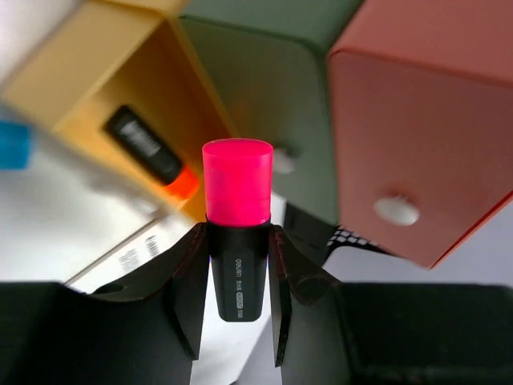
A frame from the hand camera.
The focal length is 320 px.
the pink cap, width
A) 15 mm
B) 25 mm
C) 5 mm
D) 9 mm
B

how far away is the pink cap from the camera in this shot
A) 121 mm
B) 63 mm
A

